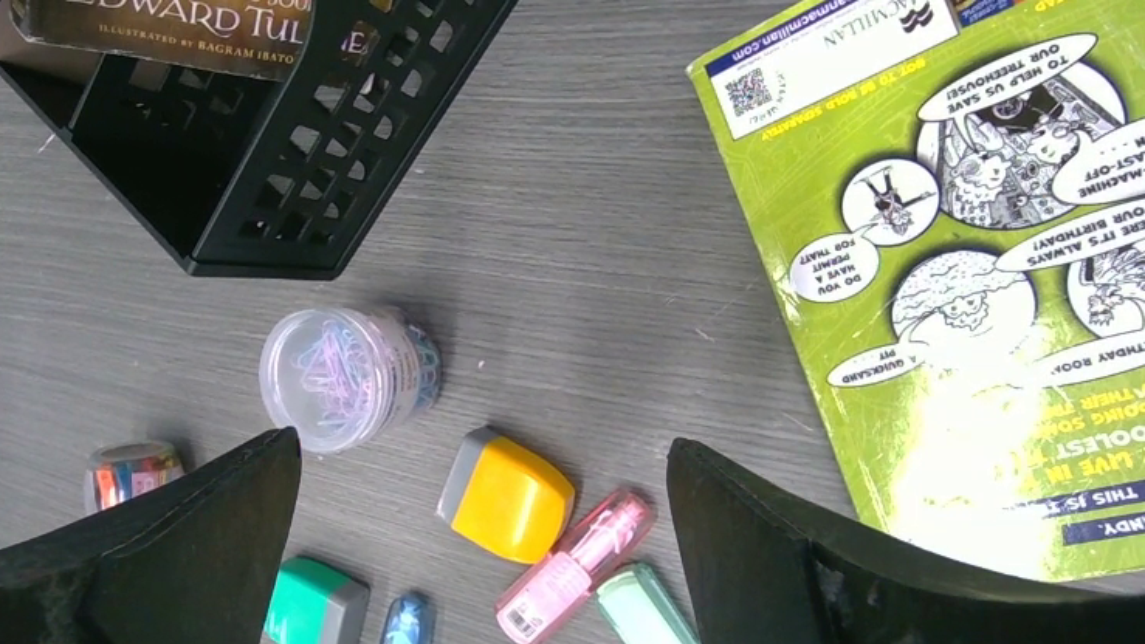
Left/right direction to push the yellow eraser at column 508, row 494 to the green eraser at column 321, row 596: left.
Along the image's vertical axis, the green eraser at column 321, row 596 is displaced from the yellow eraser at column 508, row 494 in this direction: down.
